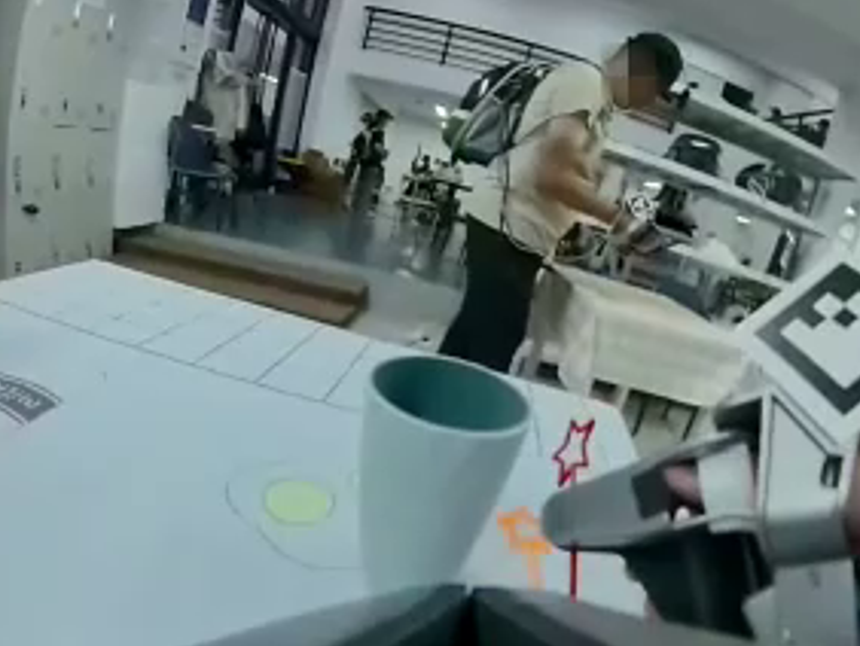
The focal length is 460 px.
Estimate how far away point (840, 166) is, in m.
2.155
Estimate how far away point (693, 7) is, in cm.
248.3
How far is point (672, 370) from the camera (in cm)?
137.9
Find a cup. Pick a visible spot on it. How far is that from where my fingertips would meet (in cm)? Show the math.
Where the fingertips would meet: pixel (486, 568), depth ≈ 11.0 cm
Cup: pixel (410, 531), depth ≈ 20.7 cm
Ahead = object depth - fingertip depth = 20.7 - 11.0 = 9.7 cm
Right of the fingertips ≈ -2.9 cm
Down from the fingertips ≈ 2.9 cm
Total distance = √(ahead² + right² + down²) = √(9.7² + (-2.9)² + 2.9²) = 10.5 cm
